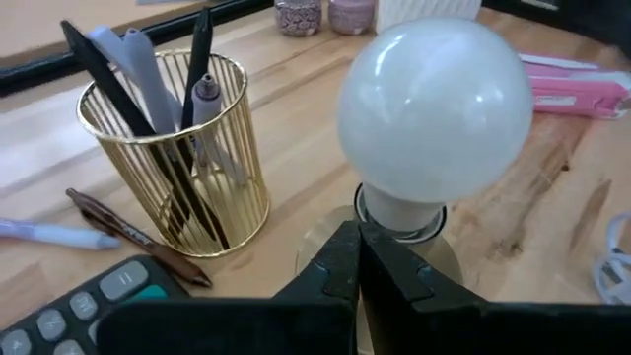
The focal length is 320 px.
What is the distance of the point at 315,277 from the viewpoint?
0.066 metres

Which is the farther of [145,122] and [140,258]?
[140,258]

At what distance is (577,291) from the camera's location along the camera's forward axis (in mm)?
194

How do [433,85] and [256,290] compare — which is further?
[256,290]

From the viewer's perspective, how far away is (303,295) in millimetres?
59

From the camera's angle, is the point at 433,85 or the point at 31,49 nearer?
the point at 433,85

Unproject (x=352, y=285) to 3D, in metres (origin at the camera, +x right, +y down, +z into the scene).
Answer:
(0.007, 0.021, 0.063)

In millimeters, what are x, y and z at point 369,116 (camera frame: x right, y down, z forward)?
(16, -20, 101)

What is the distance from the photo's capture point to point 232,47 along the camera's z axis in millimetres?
399

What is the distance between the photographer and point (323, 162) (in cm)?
26.6

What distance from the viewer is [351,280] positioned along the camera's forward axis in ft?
0.213

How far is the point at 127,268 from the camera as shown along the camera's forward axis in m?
0.182

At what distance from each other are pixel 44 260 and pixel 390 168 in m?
0.229

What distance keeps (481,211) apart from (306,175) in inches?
5.31

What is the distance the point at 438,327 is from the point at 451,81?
69mm

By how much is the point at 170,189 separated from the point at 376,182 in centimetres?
10.4

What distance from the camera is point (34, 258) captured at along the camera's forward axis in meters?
0.204
